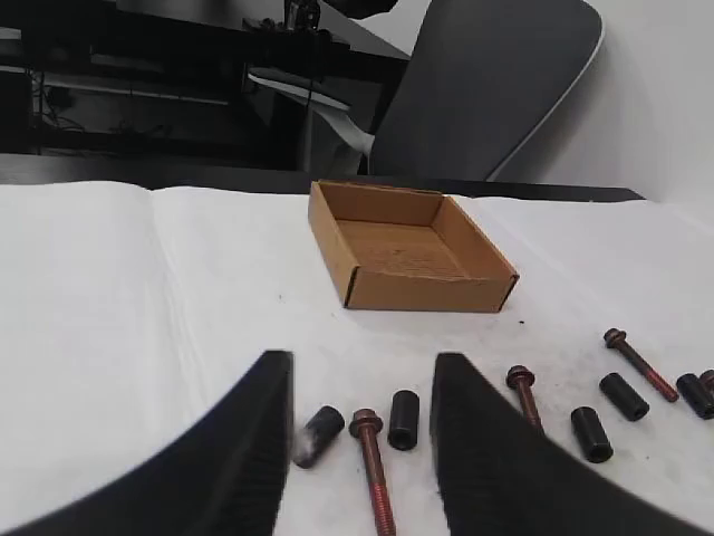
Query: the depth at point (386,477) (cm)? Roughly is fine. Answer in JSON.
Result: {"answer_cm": 31}
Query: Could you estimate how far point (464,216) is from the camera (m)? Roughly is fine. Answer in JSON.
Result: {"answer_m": 0.56}
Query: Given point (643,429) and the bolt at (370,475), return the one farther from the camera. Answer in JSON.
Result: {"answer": "point (643,429)"}
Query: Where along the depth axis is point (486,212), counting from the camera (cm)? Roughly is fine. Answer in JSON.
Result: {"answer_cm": 69}
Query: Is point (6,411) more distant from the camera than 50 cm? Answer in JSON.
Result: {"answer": false}
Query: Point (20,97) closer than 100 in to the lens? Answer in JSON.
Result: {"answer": true}
